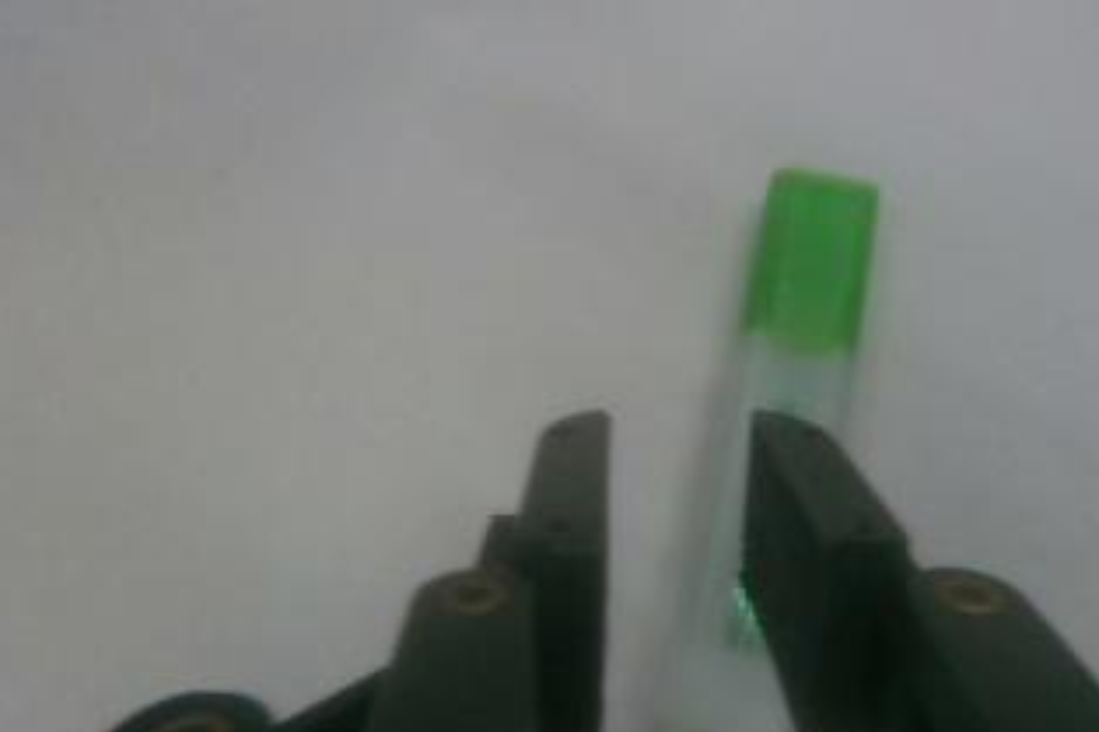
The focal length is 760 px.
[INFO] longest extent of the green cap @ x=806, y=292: 3.7 cm
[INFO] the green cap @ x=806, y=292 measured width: 2.2 cm
